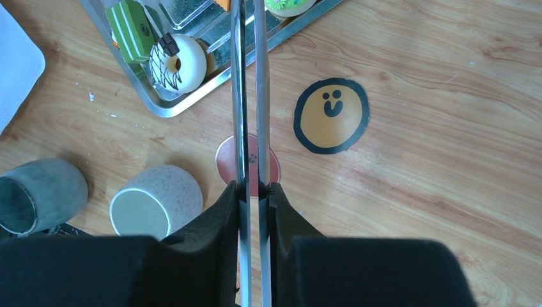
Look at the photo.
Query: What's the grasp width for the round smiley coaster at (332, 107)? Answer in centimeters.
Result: roughly 8 centimeters
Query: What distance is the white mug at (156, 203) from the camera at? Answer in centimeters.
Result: 30 centimeters.
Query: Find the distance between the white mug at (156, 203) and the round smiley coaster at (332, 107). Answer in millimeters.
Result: Roughly 221 millimeters in a straight line.
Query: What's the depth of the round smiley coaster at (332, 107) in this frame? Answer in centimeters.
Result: The camera is 31 centimeters from the round smiley coaster at (332, 107).
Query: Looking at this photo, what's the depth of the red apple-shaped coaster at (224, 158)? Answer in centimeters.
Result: Somewhere near 36 centimeters.
